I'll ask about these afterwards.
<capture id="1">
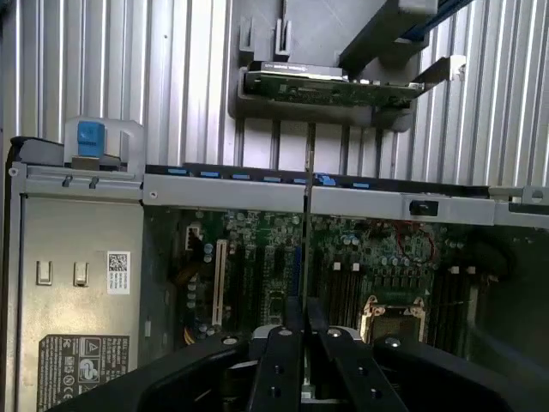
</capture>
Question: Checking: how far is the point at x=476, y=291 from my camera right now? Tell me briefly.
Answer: 382 millimetres.

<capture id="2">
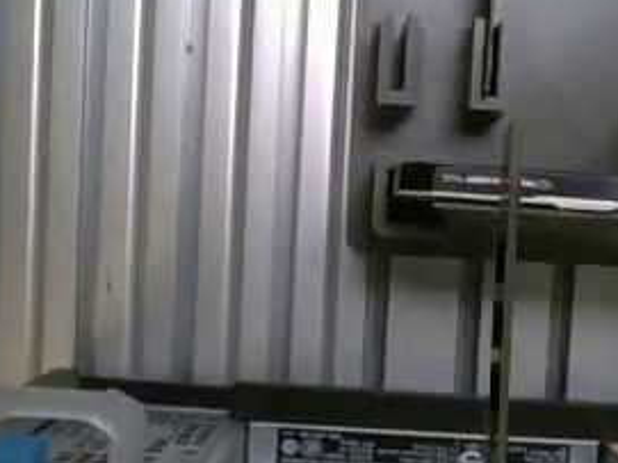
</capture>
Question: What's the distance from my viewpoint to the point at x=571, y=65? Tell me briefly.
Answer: Roughly 364 millimetres from the viewpoint.

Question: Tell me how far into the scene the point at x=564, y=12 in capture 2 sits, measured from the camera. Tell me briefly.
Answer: Estimated at 363 millimetres.

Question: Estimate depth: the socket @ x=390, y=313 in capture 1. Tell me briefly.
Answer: About 375 millimetres.

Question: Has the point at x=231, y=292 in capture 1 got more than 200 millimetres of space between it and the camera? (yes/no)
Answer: Yes

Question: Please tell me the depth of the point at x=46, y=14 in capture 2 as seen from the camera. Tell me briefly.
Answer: Close to 381 millimetres.

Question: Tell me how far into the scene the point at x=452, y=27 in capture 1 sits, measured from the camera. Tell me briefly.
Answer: 389 millimetres, roughly.

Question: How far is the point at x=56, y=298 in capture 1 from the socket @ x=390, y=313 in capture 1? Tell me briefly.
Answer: Looks like 321 millimetres.

